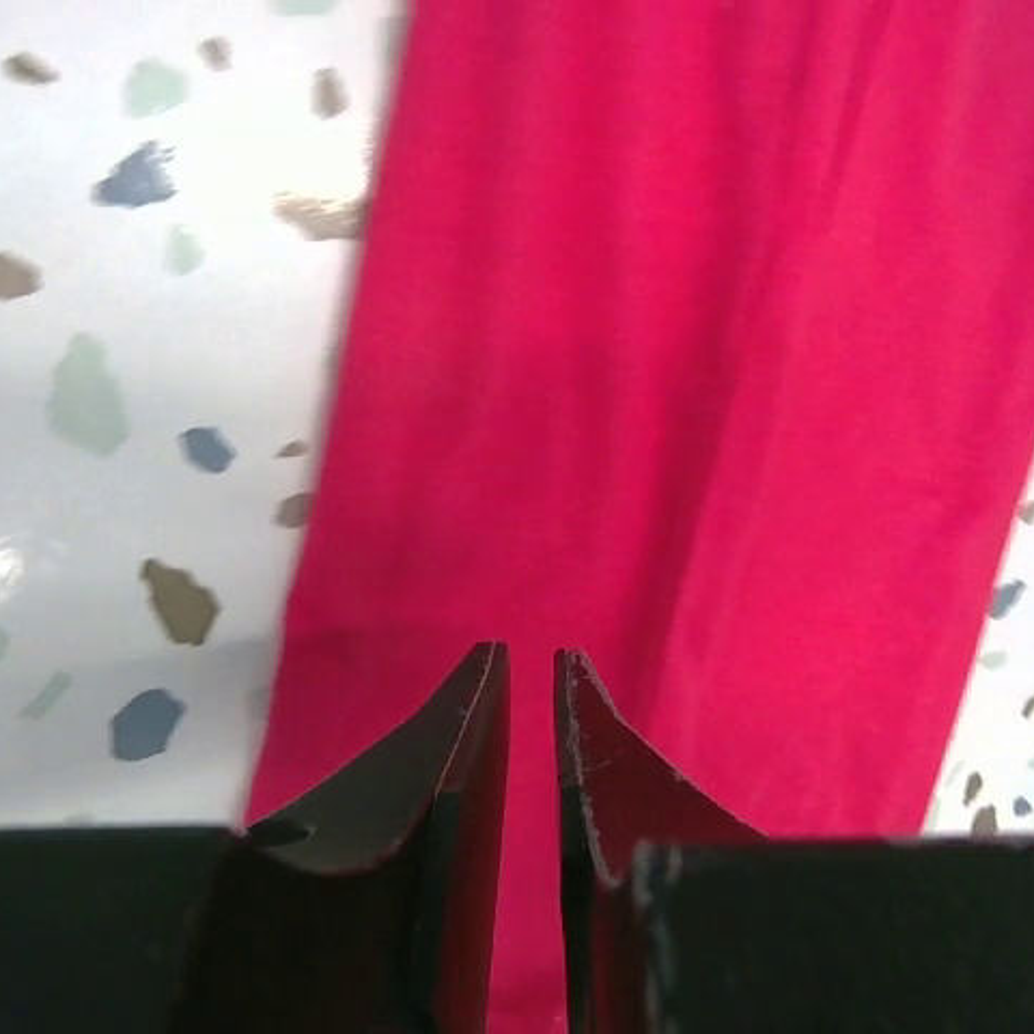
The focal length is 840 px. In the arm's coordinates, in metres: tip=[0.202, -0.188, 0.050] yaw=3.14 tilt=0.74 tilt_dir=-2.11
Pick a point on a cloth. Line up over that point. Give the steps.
Cloth: pixel (722, 270)
Going straight down, the gripper lands at: (488, 625)
Offset right in the image ≈ 0.065 m
Offset up in the image ≈ 0.071 m
Image right, in the arm's axes = (cos(yaw), sin(yaw)) = (cos(3.14), sin(3.14)) = (-1.000, 0.002)
Image up, in the arm's axes = (-sin(yaw), cos(yaw)) = (-0.002, -1.000)
Move = offset right × image right + offset up × image up = 0.065 × (-1.000, 0.002) + 0.071 × (-0.002, -1.000) = (-0.065, -0.071) m
Goal = tip + move = (0.202, -0.188) + (-0.065, -0.071) = (0.137, -0.259) m
Distance to move = √((-0.065)² + (-0.071)²) = 0.096 m
Lined up before moving (within 0.02 m)? 0.096 ≥ 0.02, so no
